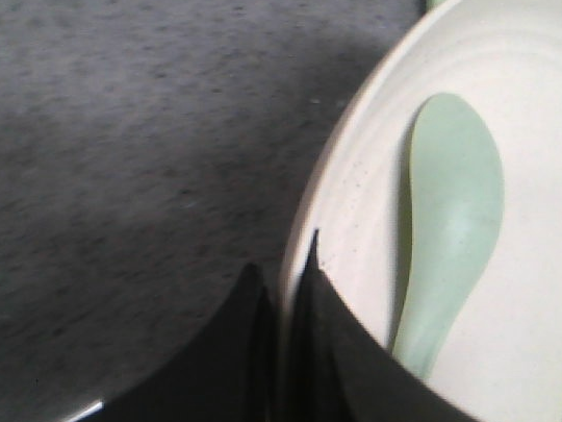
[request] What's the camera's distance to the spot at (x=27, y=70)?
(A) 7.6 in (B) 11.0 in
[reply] A
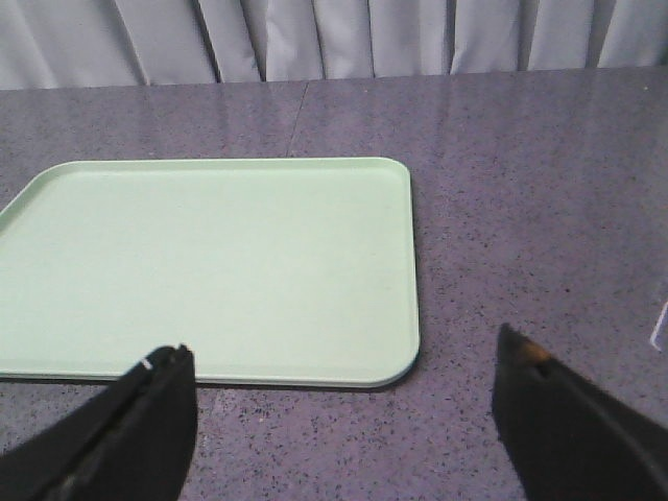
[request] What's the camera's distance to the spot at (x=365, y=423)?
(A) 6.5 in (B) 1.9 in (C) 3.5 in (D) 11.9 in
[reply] D
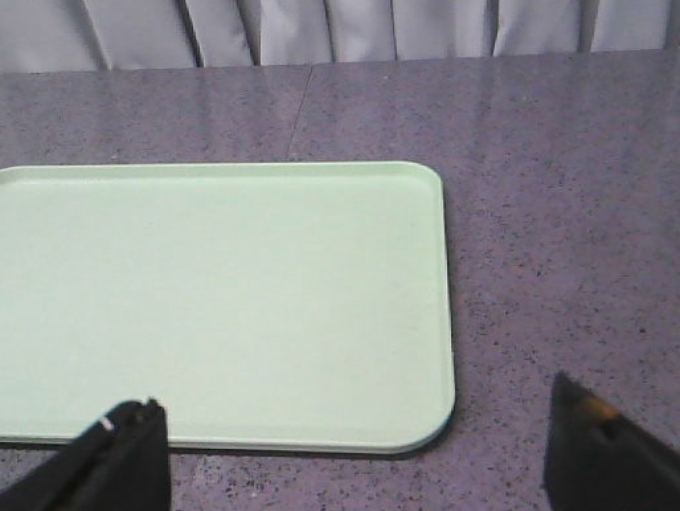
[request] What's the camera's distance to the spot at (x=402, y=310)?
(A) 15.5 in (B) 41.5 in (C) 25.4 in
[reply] A
